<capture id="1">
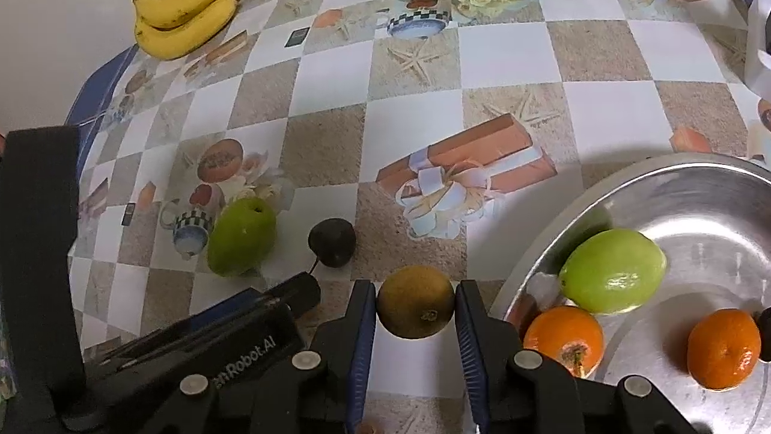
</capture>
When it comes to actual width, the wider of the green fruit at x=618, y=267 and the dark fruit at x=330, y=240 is the green fruit.
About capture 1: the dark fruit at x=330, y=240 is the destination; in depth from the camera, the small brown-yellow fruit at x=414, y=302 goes farther
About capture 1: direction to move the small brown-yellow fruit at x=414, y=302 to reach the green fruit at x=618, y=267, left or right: right
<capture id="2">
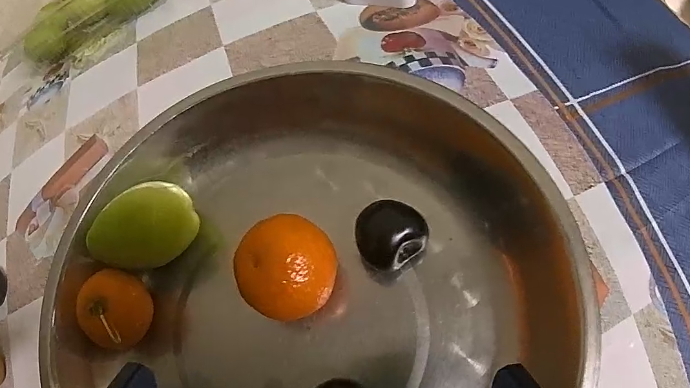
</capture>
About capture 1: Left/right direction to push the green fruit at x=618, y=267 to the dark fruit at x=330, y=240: left.
